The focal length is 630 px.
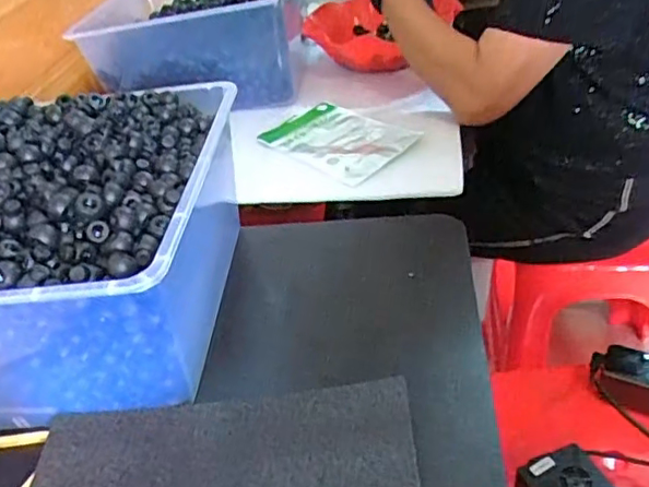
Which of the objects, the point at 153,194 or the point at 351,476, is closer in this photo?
the point at 351,476

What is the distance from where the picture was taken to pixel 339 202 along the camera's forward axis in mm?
663

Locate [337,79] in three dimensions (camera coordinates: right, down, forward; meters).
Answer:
(0.018, -0.240, 0.912)

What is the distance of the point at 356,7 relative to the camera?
91.0 cm

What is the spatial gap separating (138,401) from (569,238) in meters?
0.680

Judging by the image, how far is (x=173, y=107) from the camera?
525 mm

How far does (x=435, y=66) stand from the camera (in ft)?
2.378

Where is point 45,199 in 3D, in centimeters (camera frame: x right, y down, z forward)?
(-17.8, -2.8, 40.3)

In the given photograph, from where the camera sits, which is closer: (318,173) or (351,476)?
(351,476)

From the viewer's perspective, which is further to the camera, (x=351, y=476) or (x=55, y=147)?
(x=55, y=147)

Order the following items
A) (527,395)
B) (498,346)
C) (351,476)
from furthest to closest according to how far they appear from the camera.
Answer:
(498,346) > (527,395) > (351,476)

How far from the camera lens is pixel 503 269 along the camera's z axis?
3.381ft

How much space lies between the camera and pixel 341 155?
69.9cm

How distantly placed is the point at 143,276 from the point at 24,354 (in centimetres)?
11.7

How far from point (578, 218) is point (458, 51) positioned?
31.7 cm

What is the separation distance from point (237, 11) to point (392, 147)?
0.827ft

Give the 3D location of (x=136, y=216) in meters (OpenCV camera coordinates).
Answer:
(-0.122, -0.018, 0.410)

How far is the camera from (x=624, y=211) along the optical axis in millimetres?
869

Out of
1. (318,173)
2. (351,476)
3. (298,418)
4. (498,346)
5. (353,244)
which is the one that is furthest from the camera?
(498,346)

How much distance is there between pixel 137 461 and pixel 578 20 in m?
0.630

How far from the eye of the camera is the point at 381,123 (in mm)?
753

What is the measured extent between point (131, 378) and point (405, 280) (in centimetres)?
24.0

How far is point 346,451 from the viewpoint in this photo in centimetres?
39.8
